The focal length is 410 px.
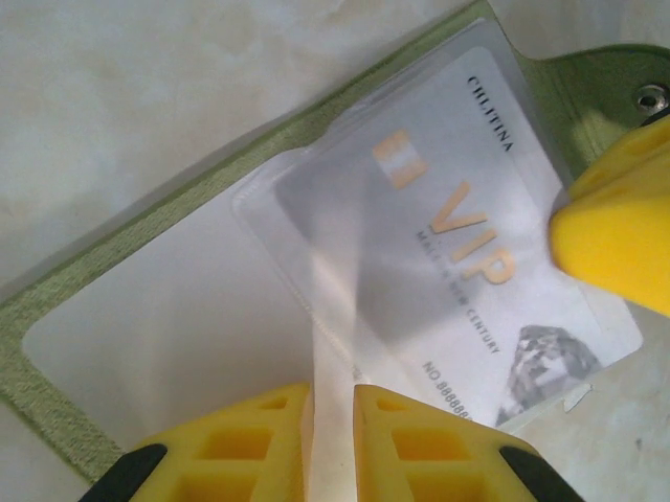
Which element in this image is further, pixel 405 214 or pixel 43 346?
pixel 405 214

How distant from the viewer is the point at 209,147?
9.1 cm

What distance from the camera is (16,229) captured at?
0.246ft

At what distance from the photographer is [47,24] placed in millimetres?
79

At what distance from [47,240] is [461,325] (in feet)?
0.31

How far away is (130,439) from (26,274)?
0.04 m

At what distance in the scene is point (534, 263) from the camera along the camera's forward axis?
10.4 centimetres

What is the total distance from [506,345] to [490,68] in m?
0.07

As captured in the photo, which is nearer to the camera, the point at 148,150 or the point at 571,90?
the point at 148,150

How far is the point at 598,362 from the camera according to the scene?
0.11m

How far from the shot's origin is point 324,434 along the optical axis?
0.10 metres

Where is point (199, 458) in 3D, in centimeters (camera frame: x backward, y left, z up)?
(-6.3, 2.0, -3.1)

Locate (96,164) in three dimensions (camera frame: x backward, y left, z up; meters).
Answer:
(-0.081, 0.046, 0.018)

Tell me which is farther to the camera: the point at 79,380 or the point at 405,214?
the point at 405,214

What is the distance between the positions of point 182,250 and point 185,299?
0.034ft

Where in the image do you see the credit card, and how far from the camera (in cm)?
[450,241], 10.1 cm

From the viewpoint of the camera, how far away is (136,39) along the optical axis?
8.5 cm

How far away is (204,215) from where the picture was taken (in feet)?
0.29
